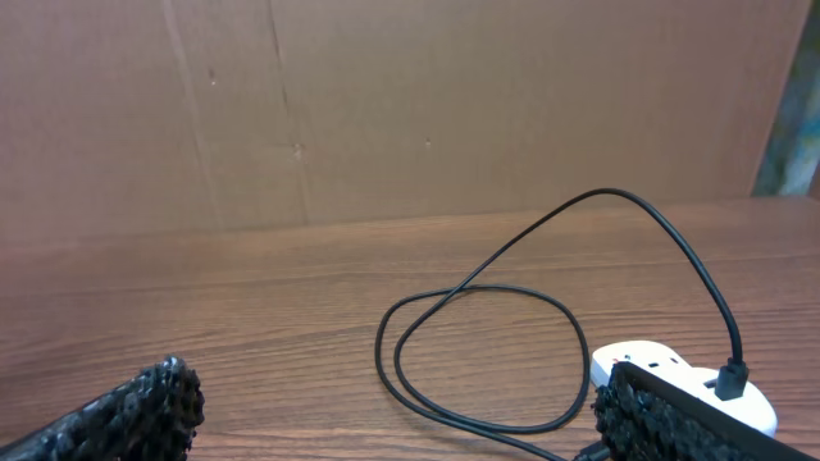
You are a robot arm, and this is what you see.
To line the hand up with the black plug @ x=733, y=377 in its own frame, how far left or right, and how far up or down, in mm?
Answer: right: 183 millimetres, then down: 101 millimetres
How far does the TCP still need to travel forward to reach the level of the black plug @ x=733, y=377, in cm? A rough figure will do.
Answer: 11 centimetres
